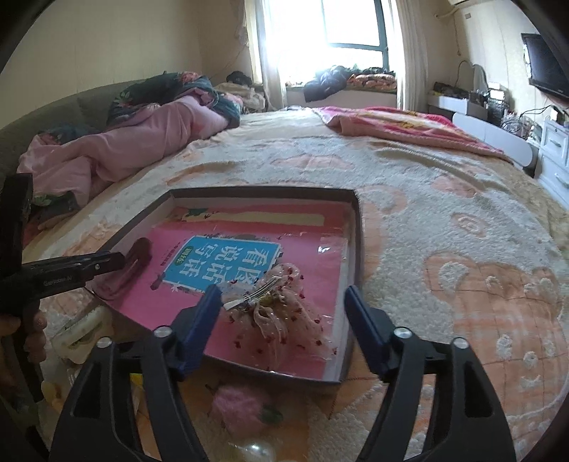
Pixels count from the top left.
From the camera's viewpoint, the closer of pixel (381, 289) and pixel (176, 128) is pixel (381, 289).
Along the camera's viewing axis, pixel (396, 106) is 2.083 m out.
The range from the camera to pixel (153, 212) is 0.307 m.
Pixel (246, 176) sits 0.436 m from the camera.
